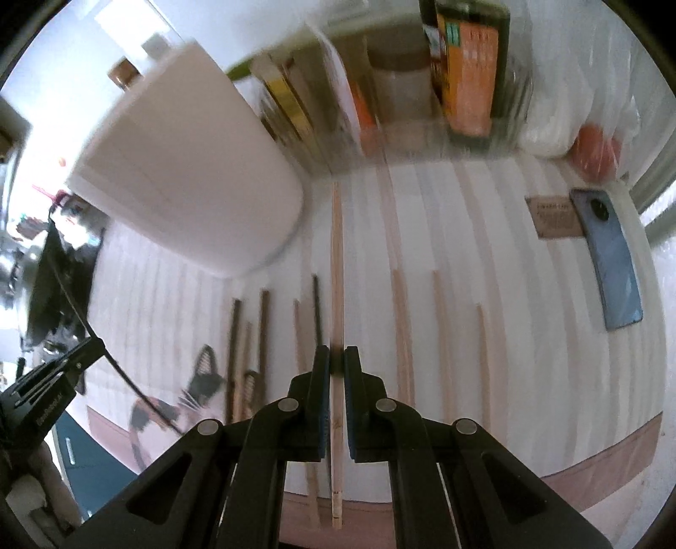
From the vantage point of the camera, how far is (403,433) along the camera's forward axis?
63 millimetres

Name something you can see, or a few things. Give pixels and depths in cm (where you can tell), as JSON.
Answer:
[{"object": "holder", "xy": [186, 169], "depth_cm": 12.9}, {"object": "blue phone", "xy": [609, 258]}, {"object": "light wooden chopstick", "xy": [337, 270]}]

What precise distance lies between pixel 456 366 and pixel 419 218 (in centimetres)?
13.9

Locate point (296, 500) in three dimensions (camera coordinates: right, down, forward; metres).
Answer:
(-0.043, 0.210, 0.191)

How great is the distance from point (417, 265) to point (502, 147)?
177mm

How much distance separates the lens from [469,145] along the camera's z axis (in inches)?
8.73

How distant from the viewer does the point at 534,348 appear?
0.178 metres

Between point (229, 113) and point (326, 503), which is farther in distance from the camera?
point (326, 503)

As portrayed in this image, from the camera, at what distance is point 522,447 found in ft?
0.515

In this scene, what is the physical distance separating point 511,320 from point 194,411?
0.337 meters

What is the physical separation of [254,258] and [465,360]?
21.4cm

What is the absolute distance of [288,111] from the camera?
20.6 cm

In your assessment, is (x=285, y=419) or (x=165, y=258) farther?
(x=165, y=258)

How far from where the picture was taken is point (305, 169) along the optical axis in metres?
0.272

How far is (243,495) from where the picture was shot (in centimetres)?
4.1

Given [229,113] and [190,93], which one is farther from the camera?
[229,113]

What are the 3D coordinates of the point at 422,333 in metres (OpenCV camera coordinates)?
(0.069, 0.038, 0.208)

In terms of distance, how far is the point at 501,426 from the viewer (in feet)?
0.555
